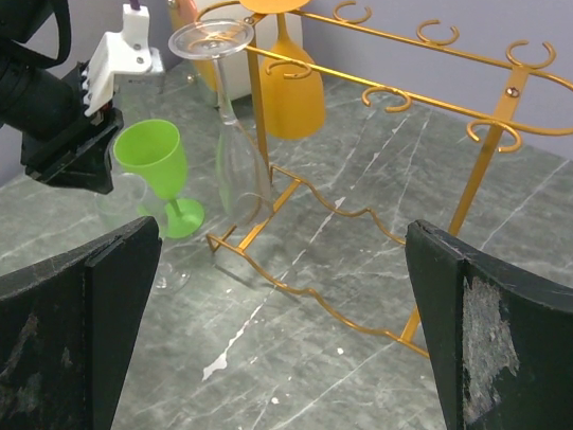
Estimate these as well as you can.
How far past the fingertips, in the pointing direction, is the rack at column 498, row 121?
approx. 119 millimeters
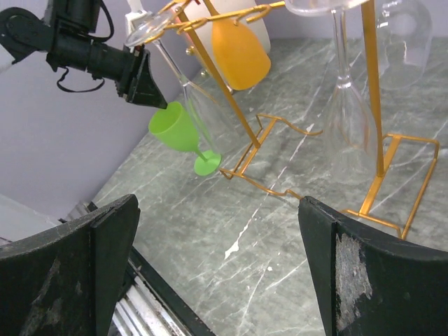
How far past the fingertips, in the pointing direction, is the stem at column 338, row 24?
approx. 132 millimeters
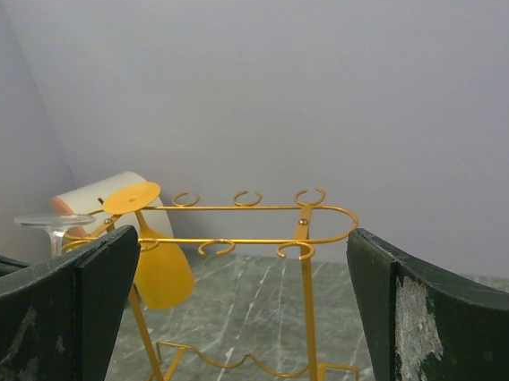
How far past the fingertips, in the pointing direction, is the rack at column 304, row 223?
approx. 121 millimeters
